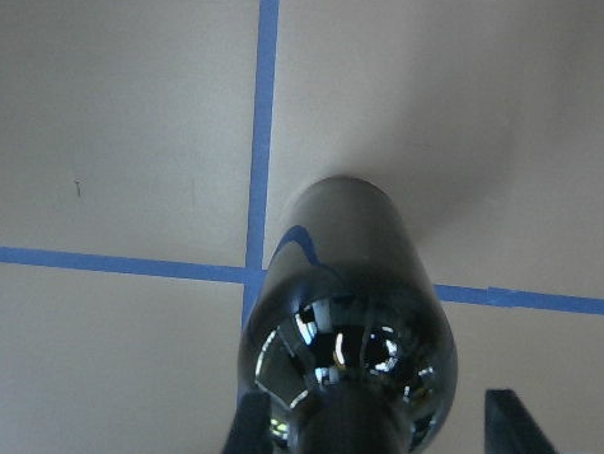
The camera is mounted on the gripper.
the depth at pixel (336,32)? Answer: 30.5 cm
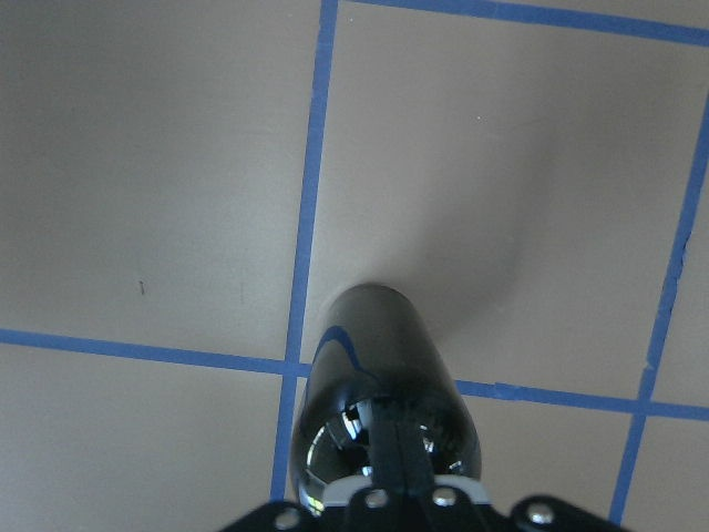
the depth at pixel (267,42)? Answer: 30.8 cm
